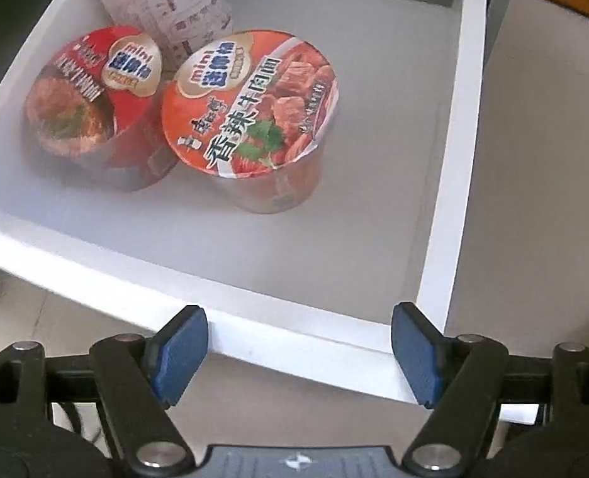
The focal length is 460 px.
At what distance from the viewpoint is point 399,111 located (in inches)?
14.03

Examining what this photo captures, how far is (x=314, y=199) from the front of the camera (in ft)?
1.117

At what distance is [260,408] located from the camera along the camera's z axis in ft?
1.357

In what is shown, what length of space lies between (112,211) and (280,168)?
6.69 inches

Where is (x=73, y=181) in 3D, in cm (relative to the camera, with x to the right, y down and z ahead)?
(-17.9, -4.5, 34.9)

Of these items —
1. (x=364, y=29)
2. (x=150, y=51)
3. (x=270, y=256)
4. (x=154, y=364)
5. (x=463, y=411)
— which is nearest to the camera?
(x=463, y=411)

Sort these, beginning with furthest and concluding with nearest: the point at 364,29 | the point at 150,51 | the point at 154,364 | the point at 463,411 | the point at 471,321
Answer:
the point at 471,321, the point at 364,29, the point at 150,51, the point at 154,364, the point at 463,411

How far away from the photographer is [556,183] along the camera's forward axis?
46.7 cm

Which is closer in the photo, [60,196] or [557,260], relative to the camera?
[60,196]

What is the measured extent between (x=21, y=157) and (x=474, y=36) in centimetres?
32.1

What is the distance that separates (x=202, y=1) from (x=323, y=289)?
0.230 m

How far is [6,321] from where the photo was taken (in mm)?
462

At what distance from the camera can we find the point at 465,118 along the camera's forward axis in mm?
223

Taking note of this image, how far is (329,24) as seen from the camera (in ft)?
1.275

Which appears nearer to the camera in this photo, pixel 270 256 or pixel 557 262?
pixel 270 256

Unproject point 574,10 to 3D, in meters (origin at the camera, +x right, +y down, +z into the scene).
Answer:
(0.418, -0.332, 0.545)

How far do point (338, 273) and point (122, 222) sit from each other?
0.553 ft

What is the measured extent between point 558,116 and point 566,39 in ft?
0.472

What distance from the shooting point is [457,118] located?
22.3 centimetres

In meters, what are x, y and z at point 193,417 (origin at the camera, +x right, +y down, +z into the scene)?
(-0.095, 0.170, 0.415)

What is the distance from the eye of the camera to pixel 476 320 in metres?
0.431

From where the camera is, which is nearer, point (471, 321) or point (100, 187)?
point (100, 187)

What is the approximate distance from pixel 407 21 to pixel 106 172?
0.289 meters
